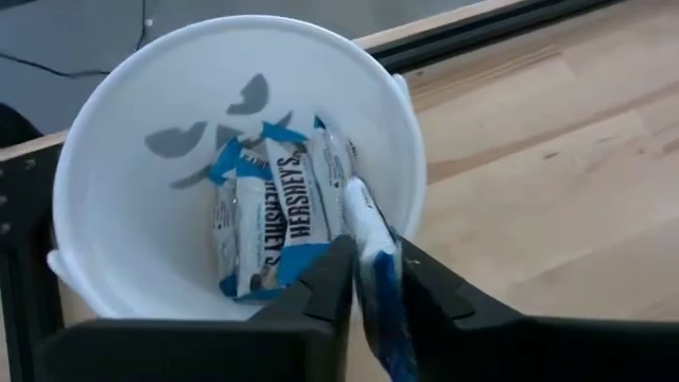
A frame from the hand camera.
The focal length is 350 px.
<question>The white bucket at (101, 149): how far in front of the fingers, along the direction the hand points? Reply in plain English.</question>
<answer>The approach depth from the fingertips to the white bucket at (101, 149) is about 0.051 meters.</answer>
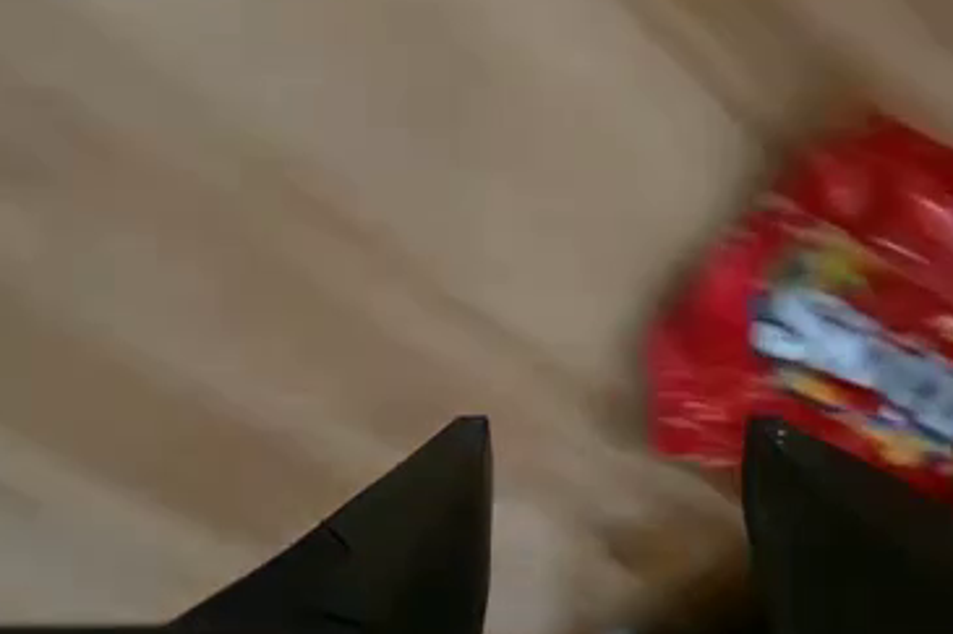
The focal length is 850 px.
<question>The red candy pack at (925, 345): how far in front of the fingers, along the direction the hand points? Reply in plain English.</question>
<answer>The approach depth from the fingertips to the red candy pack at (925, 345) is about 0.029 meters.</answer>
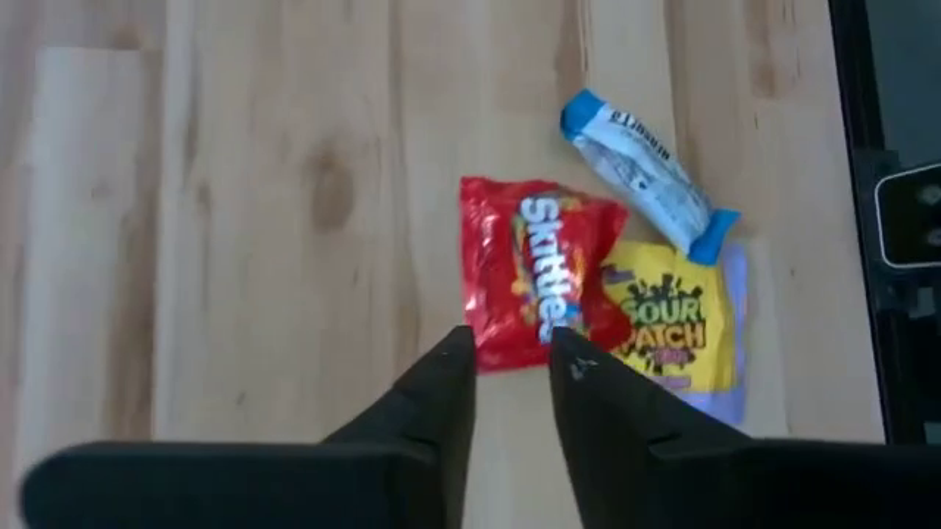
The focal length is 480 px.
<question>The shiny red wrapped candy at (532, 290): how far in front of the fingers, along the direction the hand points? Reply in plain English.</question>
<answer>The approach depth from the fingertips to the shiny red wrapped candy at (532, 290) is about 0.081 meters.</answer>
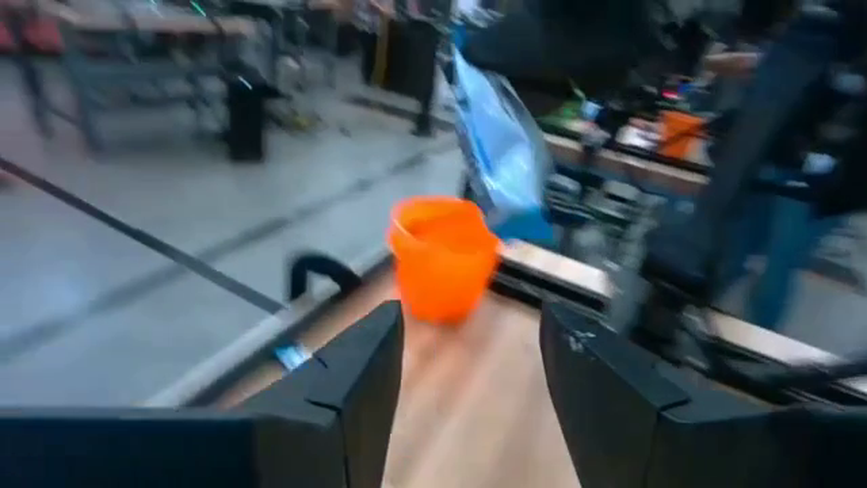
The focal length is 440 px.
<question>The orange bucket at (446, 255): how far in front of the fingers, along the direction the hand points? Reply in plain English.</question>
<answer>The approach depth from the fingertips to the orange bucket at (446, 255) is about 0.371 meters.</answer>
